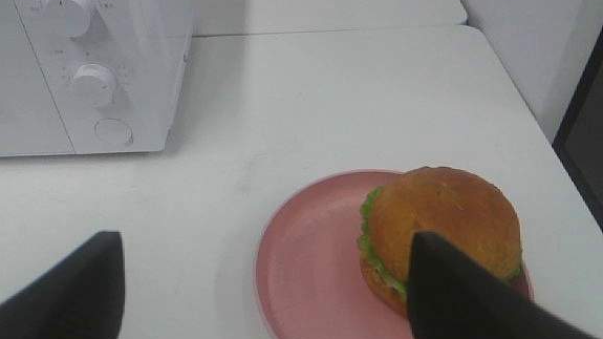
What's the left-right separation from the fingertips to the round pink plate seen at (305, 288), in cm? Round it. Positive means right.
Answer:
+4
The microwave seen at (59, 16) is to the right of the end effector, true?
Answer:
No.
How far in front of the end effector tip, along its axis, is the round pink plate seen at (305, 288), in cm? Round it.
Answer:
25
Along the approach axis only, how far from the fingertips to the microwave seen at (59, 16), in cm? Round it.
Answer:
33
